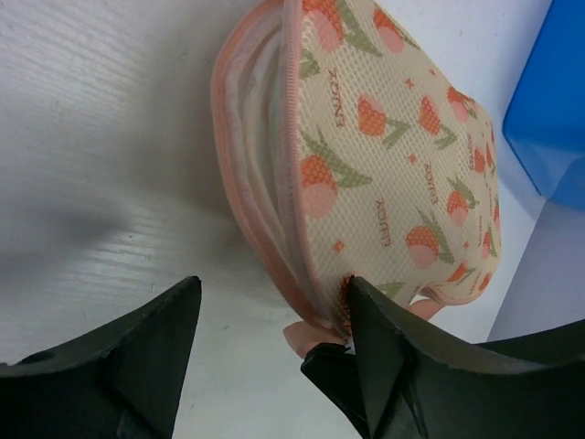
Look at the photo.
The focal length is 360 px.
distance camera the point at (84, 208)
5.9 inches
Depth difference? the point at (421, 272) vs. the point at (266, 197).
1.8 inches
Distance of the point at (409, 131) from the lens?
7.0 inches
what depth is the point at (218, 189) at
7.6 inches
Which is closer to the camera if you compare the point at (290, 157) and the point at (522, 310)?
The point at (290, 157)
